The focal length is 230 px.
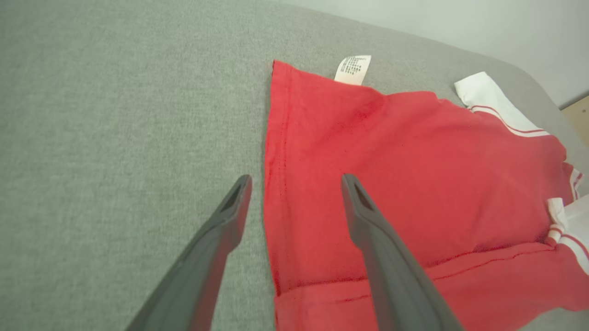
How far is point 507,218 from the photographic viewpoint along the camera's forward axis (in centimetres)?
21.2

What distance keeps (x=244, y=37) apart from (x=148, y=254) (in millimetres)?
207

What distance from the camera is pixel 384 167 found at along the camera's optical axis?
0.196m

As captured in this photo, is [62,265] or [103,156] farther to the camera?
[103,156]

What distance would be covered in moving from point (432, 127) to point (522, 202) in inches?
4.92

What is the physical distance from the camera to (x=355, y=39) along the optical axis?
286 millimetres

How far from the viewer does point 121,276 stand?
11.9 cm

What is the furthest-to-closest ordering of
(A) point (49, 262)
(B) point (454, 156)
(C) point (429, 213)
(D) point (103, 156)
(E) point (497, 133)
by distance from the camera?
(E) point (497, 133), (B) point (454, 156), (C) point (429, 213), (D) point (103, 156), (A) point (49, 262)

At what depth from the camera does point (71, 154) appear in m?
0.132

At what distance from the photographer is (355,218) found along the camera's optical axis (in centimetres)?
8.4

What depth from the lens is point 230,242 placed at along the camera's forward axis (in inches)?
3.21

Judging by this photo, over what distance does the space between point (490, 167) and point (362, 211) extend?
0.237 metres

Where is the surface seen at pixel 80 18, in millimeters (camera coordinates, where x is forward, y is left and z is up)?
(178, 184, 137)

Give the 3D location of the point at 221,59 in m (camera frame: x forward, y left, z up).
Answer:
(0.194, 0.065, 0.103)

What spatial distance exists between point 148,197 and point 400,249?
0.140 meters

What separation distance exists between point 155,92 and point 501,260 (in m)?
0.310

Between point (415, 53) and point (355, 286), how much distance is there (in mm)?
336

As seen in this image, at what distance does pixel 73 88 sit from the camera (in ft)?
0.484

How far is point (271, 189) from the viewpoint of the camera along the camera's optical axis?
157 millimetres

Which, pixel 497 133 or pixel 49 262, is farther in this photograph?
pixel 497 133

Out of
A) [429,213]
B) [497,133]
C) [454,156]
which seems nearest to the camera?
[429,213]

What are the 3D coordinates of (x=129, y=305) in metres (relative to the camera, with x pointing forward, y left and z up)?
(0.116, 0.088, -0.069)

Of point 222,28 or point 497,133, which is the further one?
point 497,133
